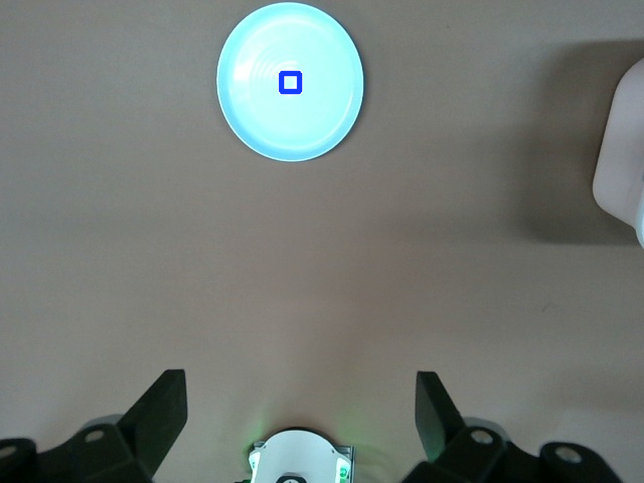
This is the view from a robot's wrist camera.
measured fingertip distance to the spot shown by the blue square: 42.5 cm.
